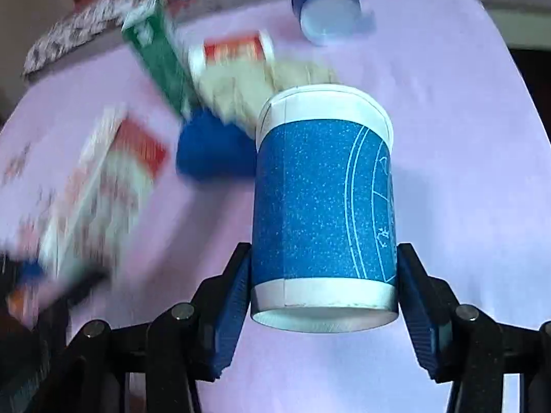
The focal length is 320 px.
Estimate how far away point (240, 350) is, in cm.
17.4
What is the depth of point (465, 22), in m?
0.326
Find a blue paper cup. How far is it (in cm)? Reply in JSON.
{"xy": [323, 249], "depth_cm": 9.3}
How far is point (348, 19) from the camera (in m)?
0.322
